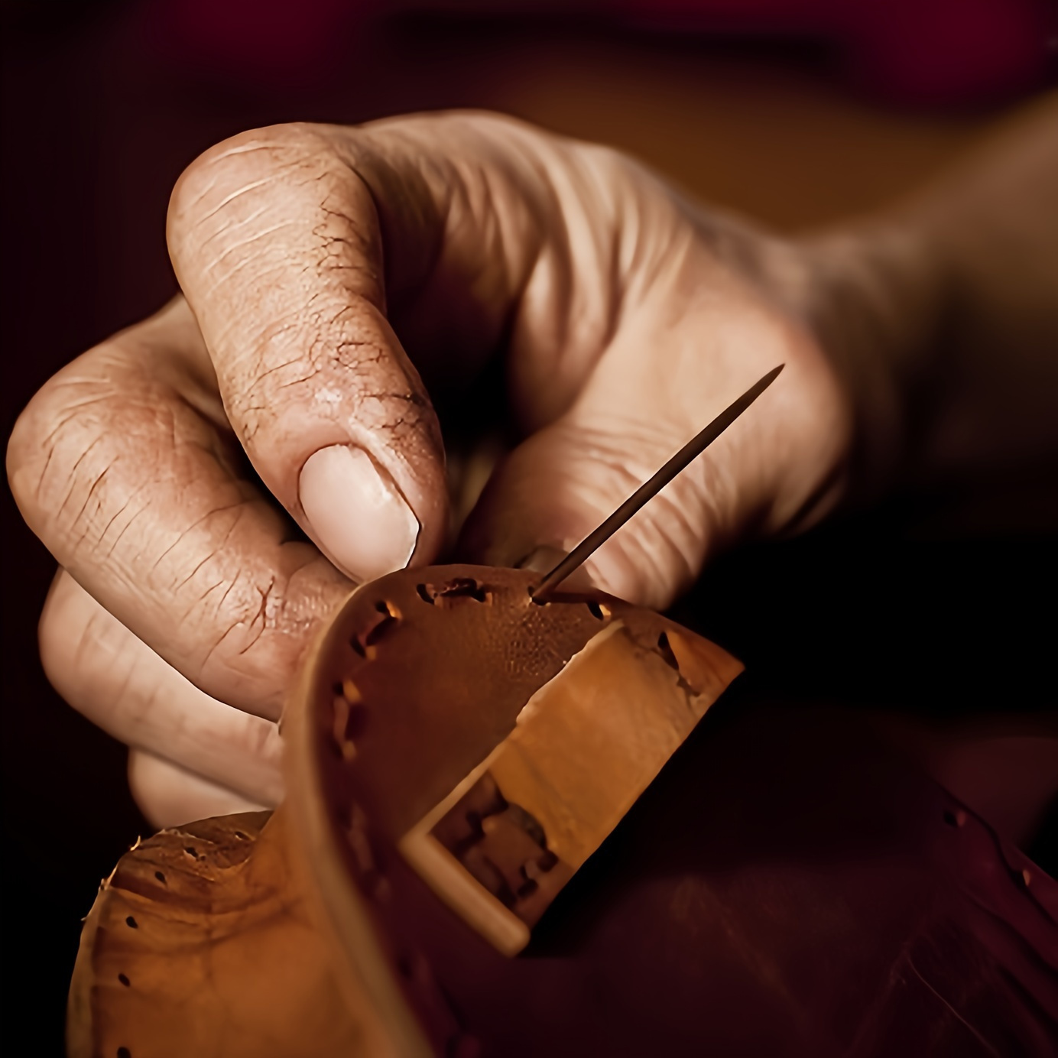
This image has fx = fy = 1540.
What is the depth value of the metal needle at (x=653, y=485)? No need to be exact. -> Roughly 163 millimetres
